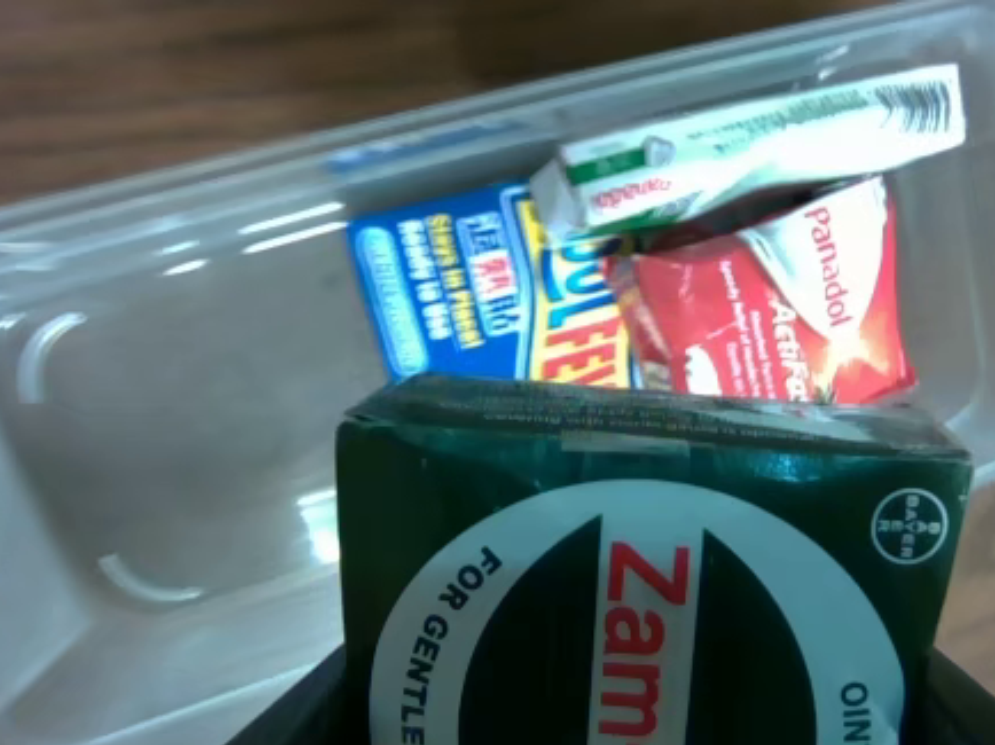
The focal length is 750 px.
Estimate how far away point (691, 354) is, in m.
0.218
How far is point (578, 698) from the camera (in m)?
0.072
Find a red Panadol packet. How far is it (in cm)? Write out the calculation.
Position in the image: (764, 306)
Edge pixels: (642, 363), (895, 281)
Size in the image = sqrt((895 - 642)^2 + (363 - 281)^2) = 266 px
Real size ≈ 8.3 cm
Distance from the camera = focal length * real size / size in the image = 750 * 8.3 / 266 = 23.4 cm
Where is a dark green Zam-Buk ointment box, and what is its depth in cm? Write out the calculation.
Position in the image: (645, 565)
Edge pixels: (345, 600), (941, 600)
Size in the image = 941 - 345 = 596 px
Real size ≈ 5.7 cm
Distance from the camera = focal length * real size / size in the image = 750 * 5.7 / 596 = 7.2 cm
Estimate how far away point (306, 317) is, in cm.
25.0
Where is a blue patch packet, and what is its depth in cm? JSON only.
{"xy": [494, 306], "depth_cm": 23.4}
